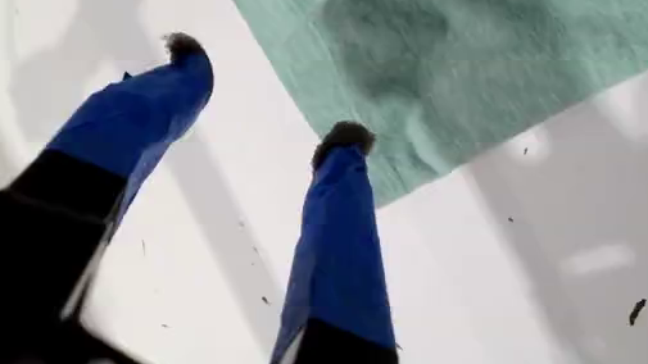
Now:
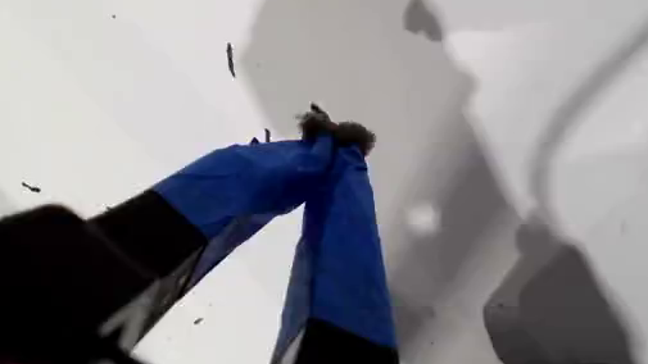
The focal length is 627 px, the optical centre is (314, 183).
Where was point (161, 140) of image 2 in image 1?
[498, 340]
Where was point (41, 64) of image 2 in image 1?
[392, 227]
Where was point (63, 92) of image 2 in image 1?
[403, 257]
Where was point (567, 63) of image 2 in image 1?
out of view
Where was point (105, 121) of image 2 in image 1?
[441, 298]
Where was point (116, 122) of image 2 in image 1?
[452, 304]
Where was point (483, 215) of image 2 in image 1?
out of view
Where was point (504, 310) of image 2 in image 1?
out of view
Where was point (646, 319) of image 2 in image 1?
out of view
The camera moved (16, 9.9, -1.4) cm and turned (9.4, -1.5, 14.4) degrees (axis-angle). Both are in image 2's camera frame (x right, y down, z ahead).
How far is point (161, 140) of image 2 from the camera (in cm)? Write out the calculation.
Same point in image 1: (498, 340)
Lens distortion: small
Without the rotation = (498, 340) rotated by (-9.4, 1.5, -14.4) degrees = (574, 398)
Shift in x = 574 − 161 = 413 px
Pixels from centre = 574 − 314 = 260 px
Depth = (focal length × move right − pixels from centre × move ahead) / shift = (627 × 16 − 260 × (-1.4)) / 413 = (10032 − (-364)) / 413 = 10396 / 413 = 25.2 cm
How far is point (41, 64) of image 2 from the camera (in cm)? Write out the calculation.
Same point in image 1: (392, 227)
Lens distortion: small
Without the rotation = (392, 227) rotated by (-9.4, 1.5, -14.4) degrees = (432, 308)
Shift in x = 432 − 41 = 391 px
Pixels from centre = 432 − 314 = 118 px
Depth = (focal length × move right − pixels from centre × move ahead) / shift = (627 × 16 − 118 × (-1.4)) / 391 = (10032 − (-165.2)) / 391 = 10197.2 / 391 = 26.1 cm
